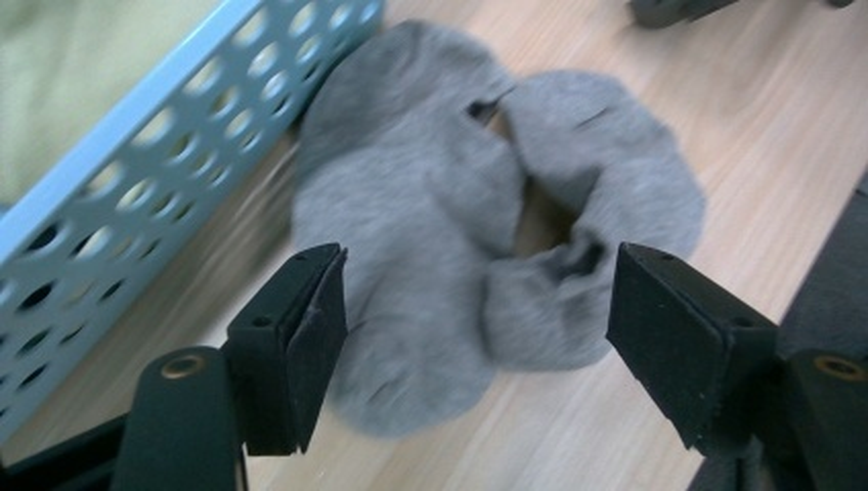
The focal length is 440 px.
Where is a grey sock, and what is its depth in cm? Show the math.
Pixel: (406, 168)
Opposite edges: (294, 219), (510, 238)
Size in pixels = sqrt((510 - 294)^2 + (238 - 219)^2) = 217 px
True size ≈ 7.2 cm
Distance from the camera = focal length * true size / size in pixels = 440 * 7.2 / 217 = 14.6 cm
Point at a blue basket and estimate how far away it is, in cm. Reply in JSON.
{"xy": [101, 224], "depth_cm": 9.9}
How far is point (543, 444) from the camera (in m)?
0.168
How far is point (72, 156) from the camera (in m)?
0.076
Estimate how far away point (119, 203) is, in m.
0.101
